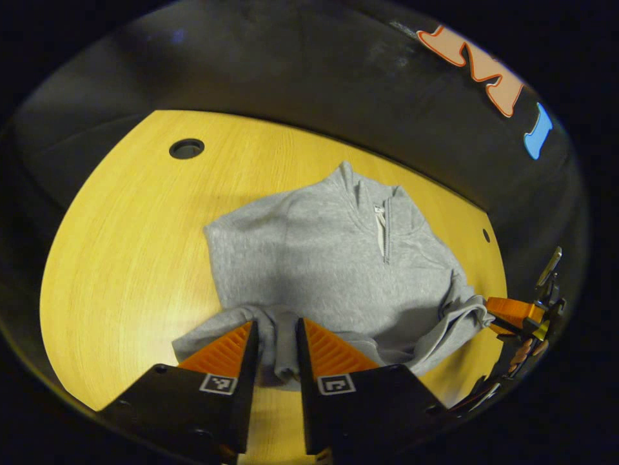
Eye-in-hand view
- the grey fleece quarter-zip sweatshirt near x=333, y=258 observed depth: 8.8 inches
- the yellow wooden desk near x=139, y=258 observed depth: 6.0 inches
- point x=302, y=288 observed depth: 7.7 inches
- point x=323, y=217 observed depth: 9.5 inches
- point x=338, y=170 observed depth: 11.8 inches
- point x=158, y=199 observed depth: 7.5 inches
